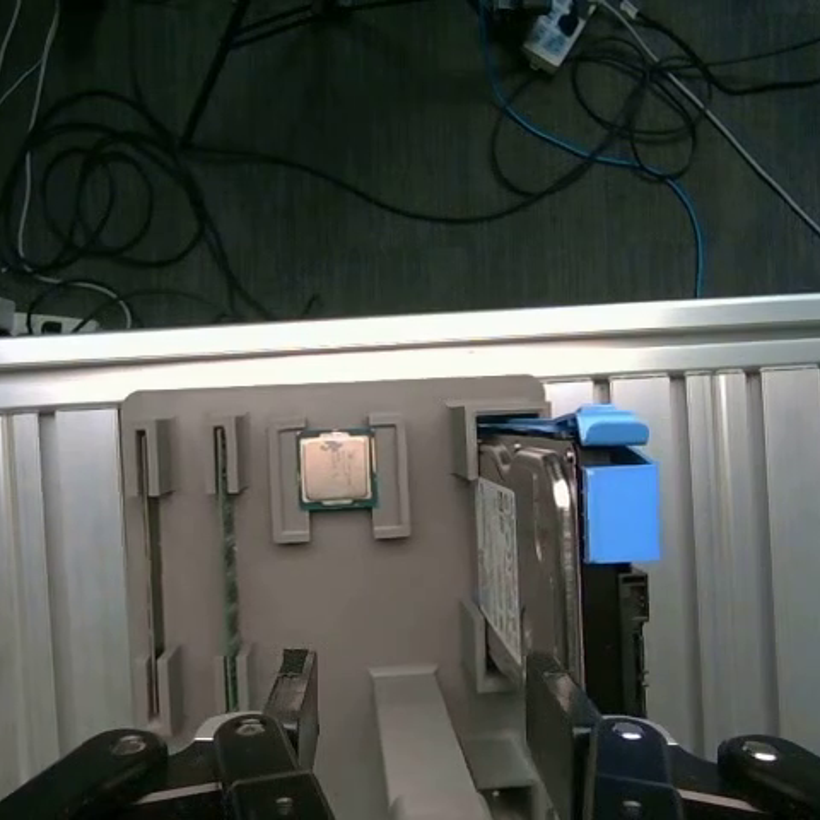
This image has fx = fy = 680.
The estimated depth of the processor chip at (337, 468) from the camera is 0.32 meters.
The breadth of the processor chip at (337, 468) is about 0.04 meters.
